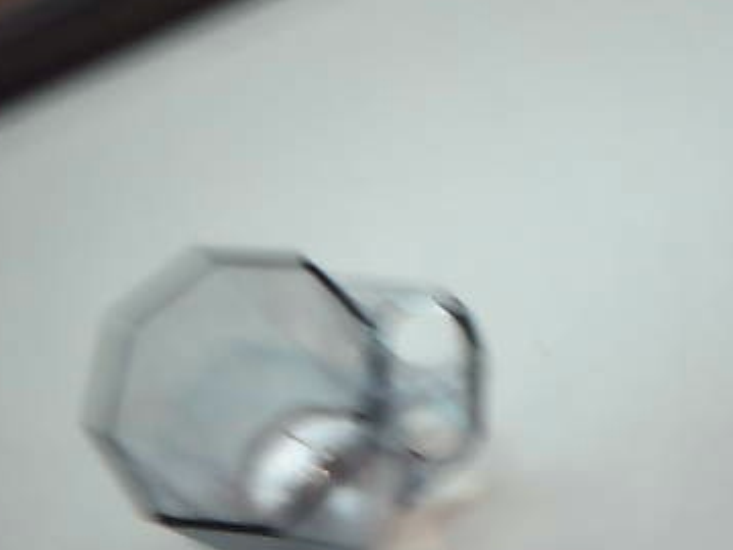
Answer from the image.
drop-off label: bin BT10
<question>How far does the camera sit from the cup seen at 269,408? [cm] Roughly is fine. Digits only.</question>
<answer>35</answer>
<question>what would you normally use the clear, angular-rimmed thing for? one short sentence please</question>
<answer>it looks like a glass, so it's normally used for holding a drink.</answer>
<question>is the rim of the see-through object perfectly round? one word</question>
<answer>angular</answer>
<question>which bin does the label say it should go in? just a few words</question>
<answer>bin BT10</answer>
<question>Quick one: depth of the point at 424,424? [cm] Roughly is fine. Digits only.</question>
<answer>34</answer>
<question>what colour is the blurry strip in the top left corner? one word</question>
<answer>black</answer>
